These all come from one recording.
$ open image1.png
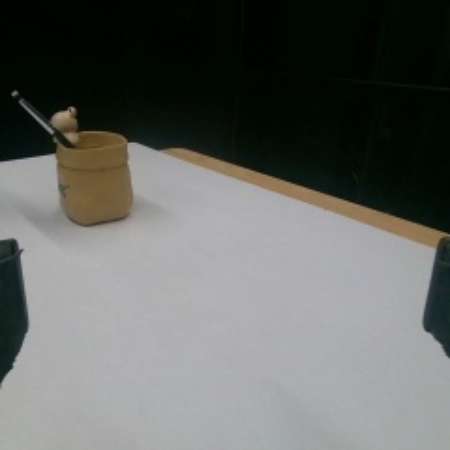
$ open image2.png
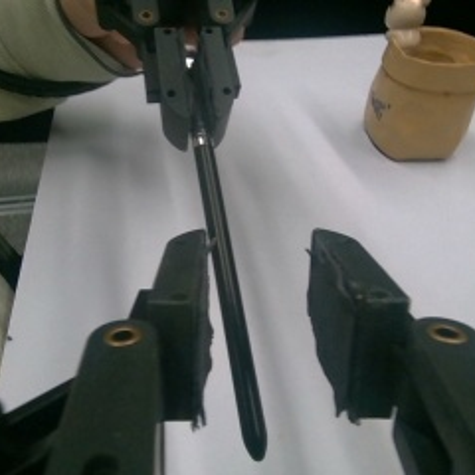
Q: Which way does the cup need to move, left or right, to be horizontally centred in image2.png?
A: left
